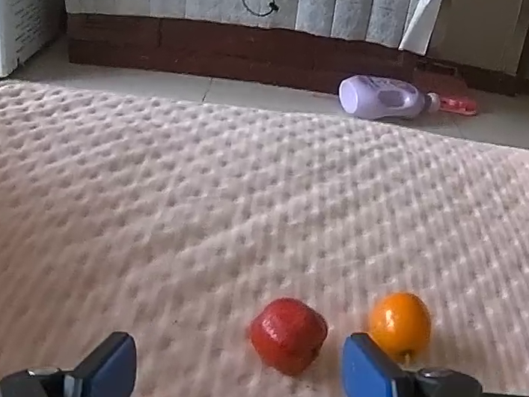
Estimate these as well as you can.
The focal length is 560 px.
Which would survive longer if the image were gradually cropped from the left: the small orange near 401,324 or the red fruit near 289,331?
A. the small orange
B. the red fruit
A.
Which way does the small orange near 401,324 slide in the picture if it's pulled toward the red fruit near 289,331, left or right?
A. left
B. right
A.
